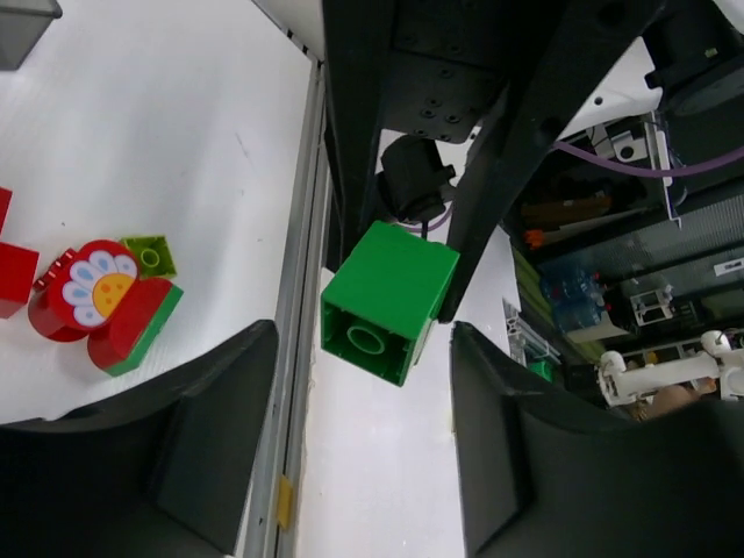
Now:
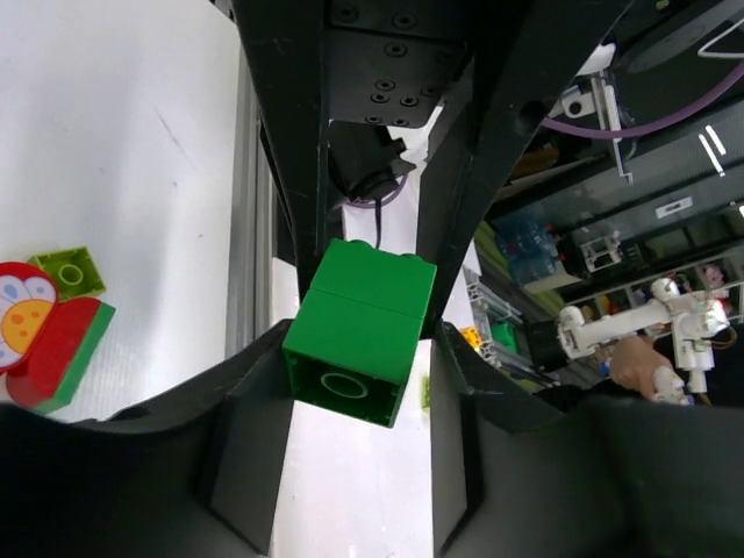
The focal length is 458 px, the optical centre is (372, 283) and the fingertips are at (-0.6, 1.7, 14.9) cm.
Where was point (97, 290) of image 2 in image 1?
[169, 273]
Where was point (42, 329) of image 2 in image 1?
[123, 300]
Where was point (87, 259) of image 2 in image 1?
[164, 247]
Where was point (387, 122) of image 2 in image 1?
[433, 136]
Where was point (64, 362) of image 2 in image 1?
[138, 330]
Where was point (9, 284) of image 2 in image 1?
[103, 258]
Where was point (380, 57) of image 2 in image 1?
[432, 77]
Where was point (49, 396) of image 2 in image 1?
[122, 359]
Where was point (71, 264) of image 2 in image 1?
[151, 249]
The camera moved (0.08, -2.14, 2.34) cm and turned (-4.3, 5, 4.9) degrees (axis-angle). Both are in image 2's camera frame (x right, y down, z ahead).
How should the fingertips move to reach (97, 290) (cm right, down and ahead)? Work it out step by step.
Same point in image 1: (169, 273)
Lens distortion: small
Without the rotation = (169, 273) rotated by (4.3, -5, -4.9) degrees = (117, 257)
Disparity in y = 257 - 290 = -33 px
Pixels from centre = 257 - 283 = -26 px
Depth = (focal length * move down - pixels from centre * move ahead) / disparity = (458 * (-2.14) - (-26) * 2.34) / (-33) = (-980.12 - (-60.84)) / (-33) = -919.28 / (-33) = 27.9 cm
Right of the camera: about -17.0 cm
Down from the camera: about 0.4 cm
From the fingertips = (right, down, depth) - fingertips = (-17.0, 0.4, 27.9) - (-0.6, 1.7, 14.9) = (-16.4, -1.3, 13.0) cm
Between the fingers? no
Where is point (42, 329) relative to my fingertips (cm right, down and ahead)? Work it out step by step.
Same point in image 1: (123, 300)
Lens distortion: small
Without the rotation = (123, 300) rotated by (4.3, -5, -4.9) degrees = (70, 290)
Disparity in y = 290 - 329 = -39 px
Pixels from centre = 290 - 283 = 7 px
Depth = (focal length * move down - pixels from centre * move ahead) / disparity = (458 * (-2.14) - 7 * 2.34) / (-39) = (-980.12 - 16.38) / (-39) = -996.5 / (-39) = 25.6 cm
Right of the camera: about -18.7 cm
Down from the camera: about 2.6 cm
From the fingertips = (right, down, depth) - fingertips = (-18.7, 2.6, 25.6) - (-0.6, 1.7, 14.9) = (-18.1, 0.9, 10.7) cm
Between the fingers? no
